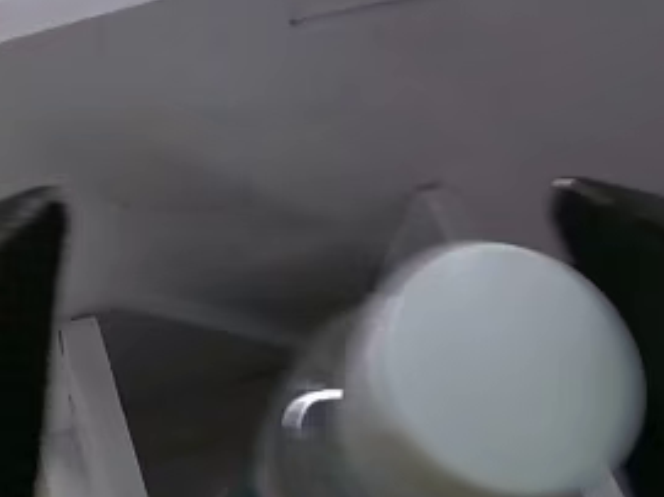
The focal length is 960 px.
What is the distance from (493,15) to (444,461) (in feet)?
0.164

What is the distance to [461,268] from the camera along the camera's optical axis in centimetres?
8.1

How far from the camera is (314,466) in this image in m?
0.095

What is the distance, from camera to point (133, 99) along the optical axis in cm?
9.3

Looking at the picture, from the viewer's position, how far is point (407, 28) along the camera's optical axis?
0.100 metres

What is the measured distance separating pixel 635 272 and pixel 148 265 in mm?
60

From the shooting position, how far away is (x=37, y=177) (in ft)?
0.321

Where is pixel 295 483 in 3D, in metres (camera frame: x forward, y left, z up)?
(0.101, 0.004, -0.023)

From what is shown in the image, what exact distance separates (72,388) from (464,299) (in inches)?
2.53

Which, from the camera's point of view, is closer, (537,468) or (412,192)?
(537,468)

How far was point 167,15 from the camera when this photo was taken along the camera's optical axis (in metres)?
0.086

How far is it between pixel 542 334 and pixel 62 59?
0.157ft

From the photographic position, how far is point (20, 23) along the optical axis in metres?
0.083

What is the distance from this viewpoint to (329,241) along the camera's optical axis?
5.31 inches

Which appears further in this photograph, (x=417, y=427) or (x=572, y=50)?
(x=572, y=50)

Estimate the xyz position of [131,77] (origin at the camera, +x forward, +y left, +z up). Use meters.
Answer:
(0.090, 0.019, 0.016)

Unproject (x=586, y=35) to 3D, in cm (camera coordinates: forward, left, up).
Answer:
(11.4, -3.0, 2.5)

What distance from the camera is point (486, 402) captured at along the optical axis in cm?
7.7

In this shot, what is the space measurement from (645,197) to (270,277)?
0.056m
